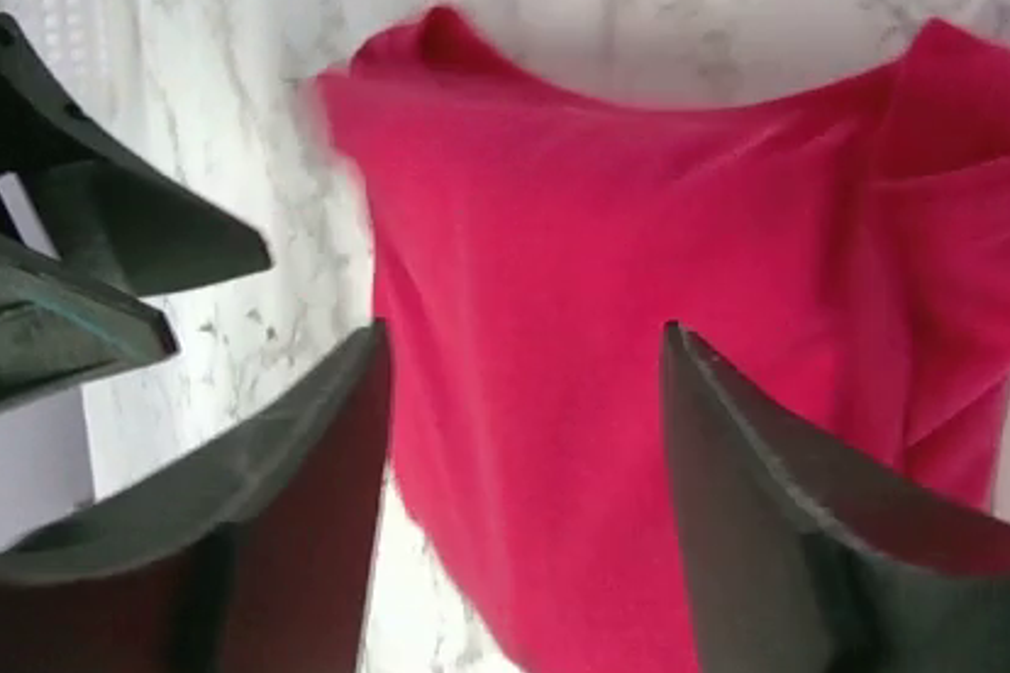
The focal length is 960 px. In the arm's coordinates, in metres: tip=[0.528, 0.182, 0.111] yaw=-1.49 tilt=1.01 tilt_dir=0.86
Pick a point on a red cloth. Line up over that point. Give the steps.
Red cloth: pixel (869, 237)
Where the gripper would land: (739, 282)
Error right in the picture ≈ 0.022 m
Error up in the picture ≈ 0.011 m
Picture right, in the arm's axes = (cos(yaw), sin(yaw)) = (cos(-1.49), sin(-1.49)) = (0.081, -0.997)
Picture up, in the arm's axes = (-sin(yaw), cos(yaw)) = (0.997, 0.081)
Move = error right * picture right + error up * picture up = 0.022 * (0.081, -0.997) + 0.011 * (0.997, 0.081) = (0.013, -0.021) m
Goal = tip + move = (0.528, 0.182) + (0.013, -0.021) = (0.541, 0.161) m
Distance to move = sqrt(0.013^2 + (-0.021)^2) = 0.025 m
Lined up to begin with (within 0.02 m)? 0.025 >= 0.02, so no
